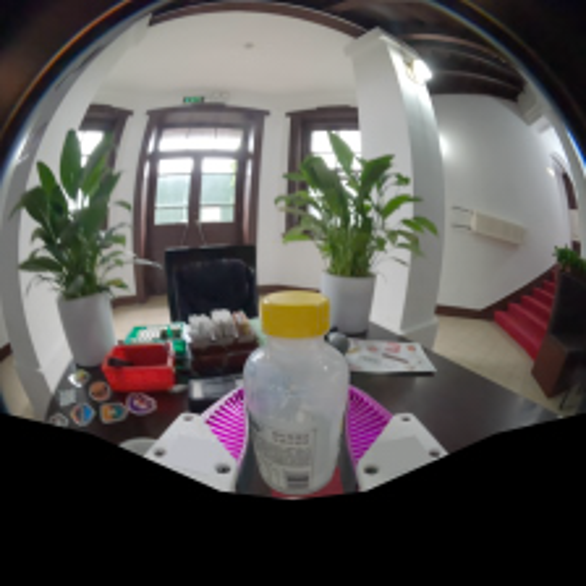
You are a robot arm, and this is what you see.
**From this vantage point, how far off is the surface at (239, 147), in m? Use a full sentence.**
The camera is separated from the surface at (239, 147) by 3.03 metres.

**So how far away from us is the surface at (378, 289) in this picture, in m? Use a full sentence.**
In camera coordinates, the surface at (378, 289) has a depth of 1.38 metres.

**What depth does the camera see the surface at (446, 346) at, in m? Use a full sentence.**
Along the camera's viewing axis, the surface at (446, 346) is 1.97 metres out.

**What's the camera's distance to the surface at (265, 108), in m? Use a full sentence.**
From the lens, the surface at (265, 108) is about 2.68 metres away.

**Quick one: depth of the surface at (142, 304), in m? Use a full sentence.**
Looking through the camera, the surface at (142, 304) is about 2.69 metres away.

